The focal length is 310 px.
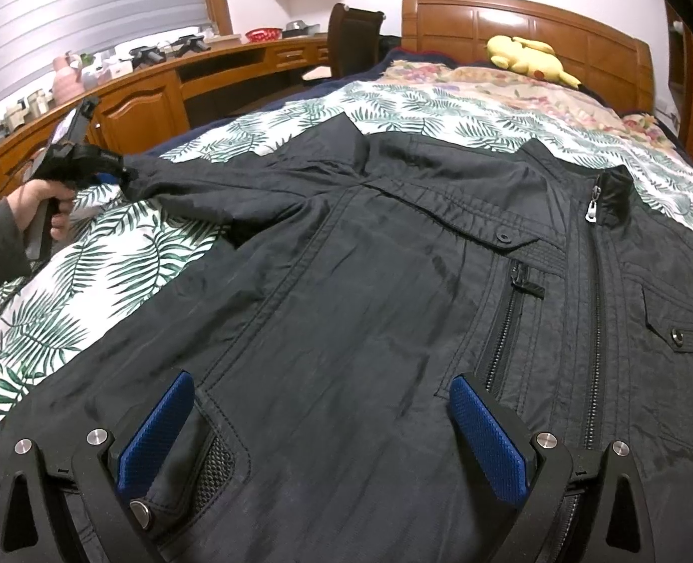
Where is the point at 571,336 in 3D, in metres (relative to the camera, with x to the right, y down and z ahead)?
(0.133, 0.031, 0.144)

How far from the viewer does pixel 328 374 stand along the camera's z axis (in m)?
0.13

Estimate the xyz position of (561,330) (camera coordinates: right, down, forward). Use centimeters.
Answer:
(12.7, 2.8, 14.9)

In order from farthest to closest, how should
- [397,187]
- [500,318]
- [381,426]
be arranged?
[397,187] → [500,318] → [381,426]

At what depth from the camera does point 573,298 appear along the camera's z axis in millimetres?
166

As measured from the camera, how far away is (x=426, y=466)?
0.312 ft

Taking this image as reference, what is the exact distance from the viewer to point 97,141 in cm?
68.9

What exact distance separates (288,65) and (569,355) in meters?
1.70

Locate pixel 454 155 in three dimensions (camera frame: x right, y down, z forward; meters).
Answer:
(0.116, -0.133, 0.294)

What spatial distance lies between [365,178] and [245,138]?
321 millimetres

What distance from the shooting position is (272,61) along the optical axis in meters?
1.21

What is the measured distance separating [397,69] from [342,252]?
1.34 meters

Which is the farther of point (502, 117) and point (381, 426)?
point (502, 117)

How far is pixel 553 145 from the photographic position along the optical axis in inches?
16.36

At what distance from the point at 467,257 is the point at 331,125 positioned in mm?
206

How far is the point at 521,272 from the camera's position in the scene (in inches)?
7.37

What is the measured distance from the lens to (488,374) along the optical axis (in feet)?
0.43

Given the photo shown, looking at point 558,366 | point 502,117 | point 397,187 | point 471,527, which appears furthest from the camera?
point 502,117

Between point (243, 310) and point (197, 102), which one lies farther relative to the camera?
point (197, 102)

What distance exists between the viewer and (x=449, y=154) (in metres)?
0.29

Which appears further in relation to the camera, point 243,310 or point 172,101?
point 172,101

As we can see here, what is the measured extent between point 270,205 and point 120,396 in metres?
0.16

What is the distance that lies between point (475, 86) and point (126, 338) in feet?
4.16
